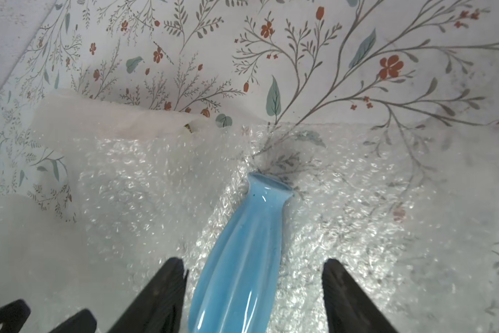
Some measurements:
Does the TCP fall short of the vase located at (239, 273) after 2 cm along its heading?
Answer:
yes
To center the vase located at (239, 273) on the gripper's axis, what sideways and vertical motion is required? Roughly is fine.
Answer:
left 1 cm, down 7 cm
